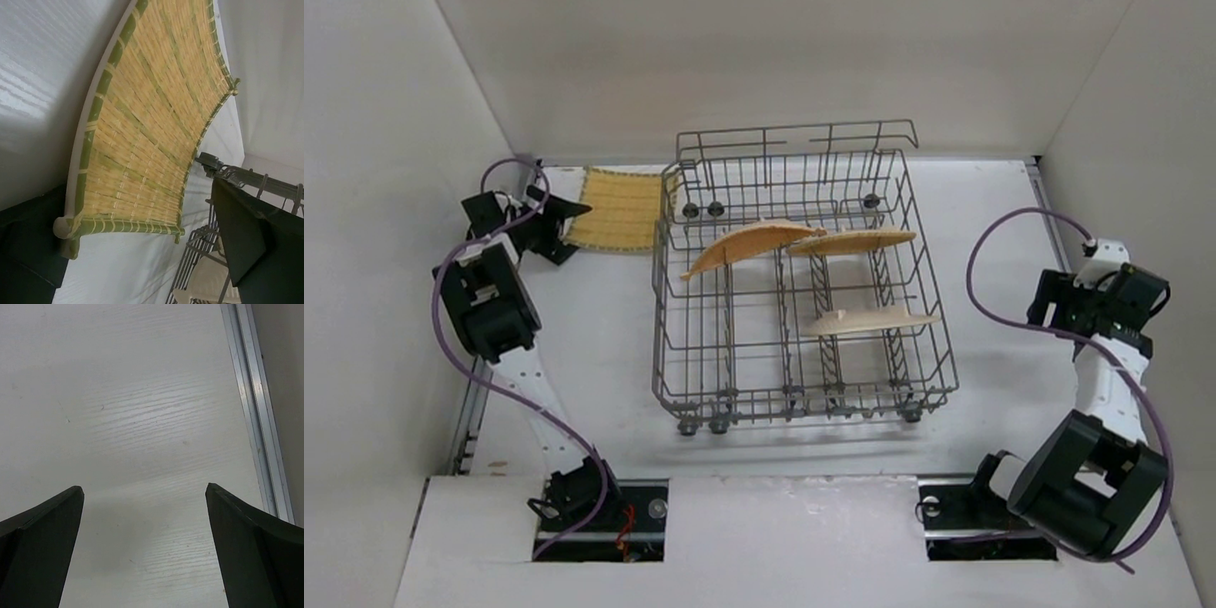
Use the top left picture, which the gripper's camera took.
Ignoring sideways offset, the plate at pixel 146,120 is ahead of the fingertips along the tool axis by 55 mm.
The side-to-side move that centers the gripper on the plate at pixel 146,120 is 4 mm to the left.
